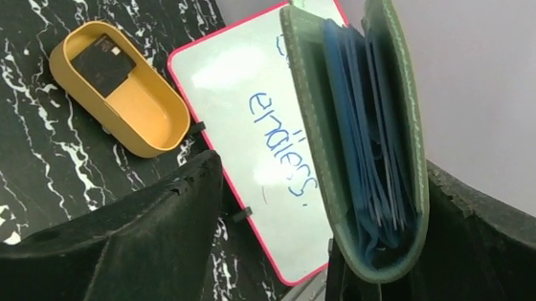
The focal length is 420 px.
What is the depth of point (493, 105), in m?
0.684
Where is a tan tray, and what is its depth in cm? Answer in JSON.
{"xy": [149, 109], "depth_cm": 59.3}
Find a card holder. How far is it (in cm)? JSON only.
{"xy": [354, 135], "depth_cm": 10.5}
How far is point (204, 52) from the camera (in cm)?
64.9
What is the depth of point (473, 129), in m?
0.702
